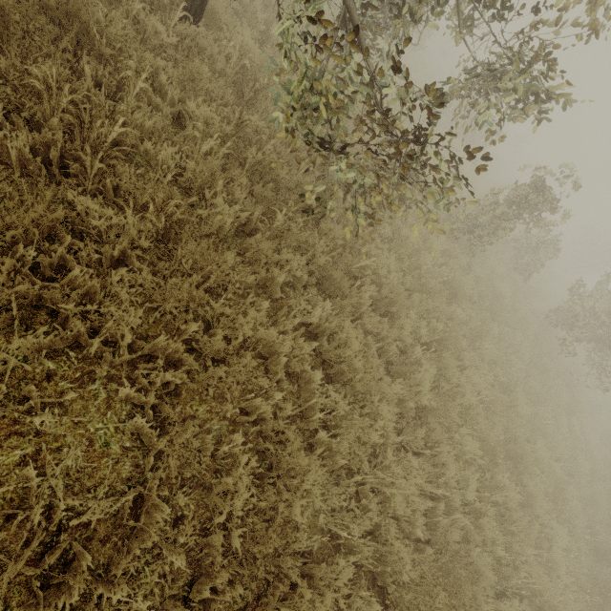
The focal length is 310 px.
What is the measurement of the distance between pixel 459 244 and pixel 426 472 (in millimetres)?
7773

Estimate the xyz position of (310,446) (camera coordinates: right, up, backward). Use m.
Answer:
(0.06, -1.68, -3.64)

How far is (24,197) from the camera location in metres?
2.69

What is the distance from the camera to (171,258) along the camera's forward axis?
10.5 ft

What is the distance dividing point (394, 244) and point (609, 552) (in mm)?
8500

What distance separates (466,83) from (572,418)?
36.5ft

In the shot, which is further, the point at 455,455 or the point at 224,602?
the point at 455,455

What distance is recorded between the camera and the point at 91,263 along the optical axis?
9.23 feet

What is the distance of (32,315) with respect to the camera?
243 centimetres

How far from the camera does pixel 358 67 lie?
117 inches

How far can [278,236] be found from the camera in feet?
13.8

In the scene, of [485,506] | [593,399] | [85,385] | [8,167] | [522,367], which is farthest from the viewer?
[593,399]

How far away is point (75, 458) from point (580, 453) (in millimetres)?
11967

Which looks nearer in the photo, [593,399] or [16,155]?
[16,155]

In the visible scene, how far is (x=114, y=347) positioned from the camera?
2.71 meters

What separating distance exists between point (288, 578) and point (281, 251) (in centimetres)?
344

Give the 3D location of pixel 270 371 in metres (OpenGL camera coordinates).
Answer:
(-0.42, -0.80, -3.67)

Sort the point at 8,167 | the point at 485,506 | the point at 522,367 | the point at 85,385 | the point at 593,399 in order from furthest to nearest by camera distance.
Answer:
the point at 593,399 > the point at 522,367 > the point at 485,506 > the point at 8,167 > the point at 85,385

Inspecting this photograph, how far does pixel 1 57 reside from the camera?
2740mm

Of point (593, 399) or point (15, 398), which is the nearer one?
point (15, 398)

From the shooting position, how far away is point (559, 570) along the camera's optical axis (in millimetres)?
5547

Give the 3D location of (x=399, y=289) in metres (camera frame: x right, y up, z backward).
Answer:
(1.82, 0.31, -5.92)

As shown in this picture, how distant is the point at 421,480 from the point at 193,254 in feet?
13.3
